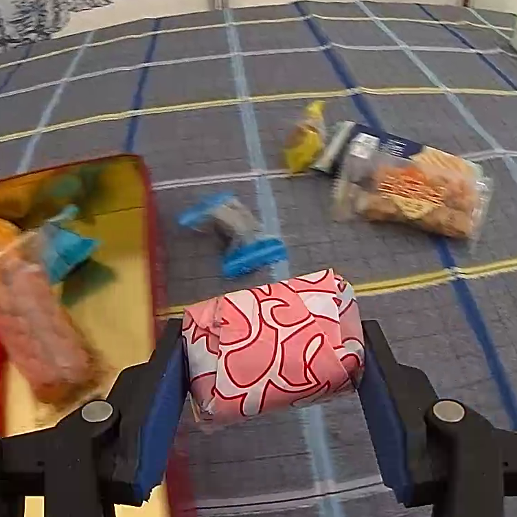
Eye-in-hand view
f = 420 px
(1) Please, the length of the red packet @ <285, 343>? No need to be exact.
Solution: 5 centimeters
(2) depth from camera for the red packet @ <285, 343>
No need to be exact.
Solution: 10 centimeters
